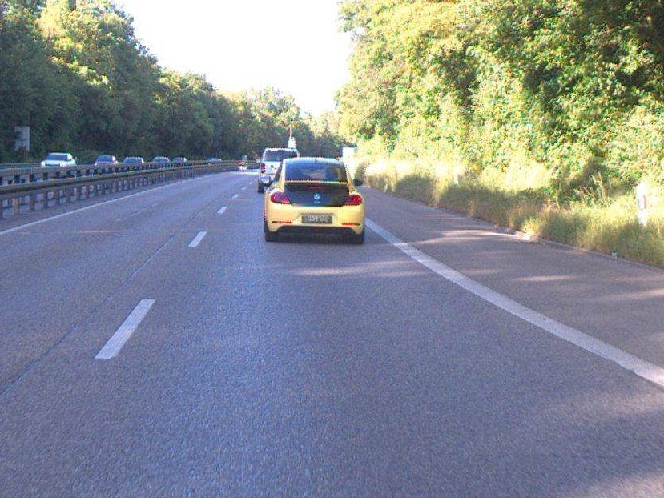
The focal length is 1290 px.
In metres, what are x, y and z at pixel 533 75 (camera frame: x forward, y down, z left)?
(39.32, -5.03, -6.15)

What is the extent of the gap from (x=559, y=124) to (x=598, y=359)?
29.7 metres

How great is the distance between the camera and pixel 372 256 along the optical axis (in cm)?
1996

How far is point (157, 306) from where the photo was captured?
42.9 ft

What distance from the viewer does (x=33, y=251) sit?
63.1ft

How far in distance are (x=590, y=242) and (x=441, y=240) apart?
107 inches

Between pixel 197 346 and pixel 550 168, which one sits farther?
pixel 550 168

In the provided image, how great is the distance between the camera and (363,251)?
20.8m

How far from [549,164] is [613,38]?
7464mm

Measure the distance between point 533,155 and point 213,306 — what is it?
31060 millimetres

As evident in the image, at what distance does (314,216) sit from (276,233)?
82cm

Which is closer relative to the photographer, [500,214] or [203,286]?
[203,286]

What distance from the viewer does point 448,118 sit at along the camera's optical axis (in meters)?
57.5

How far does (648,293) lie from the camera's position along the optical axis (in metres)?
15.3

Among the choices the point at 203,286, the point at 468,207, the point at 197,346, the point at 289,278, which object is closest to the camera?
the point at 197,346

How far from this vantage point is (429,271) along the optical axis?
1757 centimetres

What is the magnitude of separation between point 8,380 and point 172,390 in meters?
1.20

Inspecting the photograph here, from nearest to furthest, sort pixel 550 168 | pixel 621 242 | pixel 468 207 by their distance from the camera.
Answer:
1. pixel 621 242
2. pixel 468 207
3. pixel 550 168

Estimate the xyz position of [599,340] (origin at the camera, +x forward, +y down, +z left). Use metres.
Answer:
(11.17, 0.74, -2.28)

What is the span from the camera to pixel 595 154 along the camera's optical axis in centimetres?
3661

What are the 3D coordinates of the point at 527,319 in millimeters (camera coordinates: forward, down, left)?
(12688, 642, -1895)

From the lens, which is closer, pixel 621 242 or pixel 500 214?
pixel 621 242

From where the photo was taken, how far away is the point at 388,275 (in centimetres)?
1681
